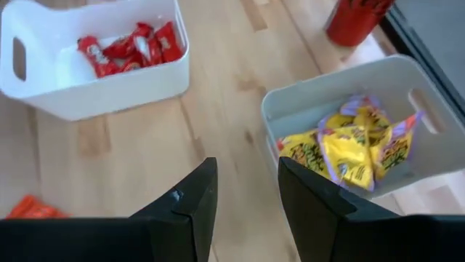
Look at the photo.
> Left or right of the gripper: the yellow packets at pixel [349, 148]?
Right.
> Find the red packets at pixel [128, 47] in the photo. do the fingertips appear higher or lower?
In the photo, the fingertips appear lower than the red packets at pixel [128, 47].
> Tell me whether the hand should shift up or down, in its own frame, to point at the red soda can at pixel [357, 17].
For pointing at the red soda can at pixel [357, 17], the required vertical shift in gripper coordinates is up.
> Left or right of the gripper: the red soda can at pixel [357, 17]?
Right.
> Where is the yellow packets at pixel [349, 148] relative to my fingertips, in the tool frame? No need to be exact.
The gripper should go 12 cm right, 5 cm down and 14 cm forward.
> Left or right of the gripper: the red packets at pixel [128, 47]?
Left.
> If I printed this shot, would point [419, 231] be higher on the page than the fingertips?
No.
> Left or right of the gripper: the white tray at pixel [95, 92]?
Left.
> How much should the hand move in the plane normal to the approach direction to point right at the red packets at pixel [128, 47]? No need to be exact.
Aligning the claw with the red packets at pixel [128, 47] in the gripper's own frame takes 16 cm left and 5 cm up.
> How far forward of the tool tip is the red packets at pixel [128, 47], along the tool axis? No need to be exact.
Approximately 25 cm.
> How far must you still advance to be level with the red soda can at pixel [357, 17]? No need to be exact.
25 cm from the fingertips.
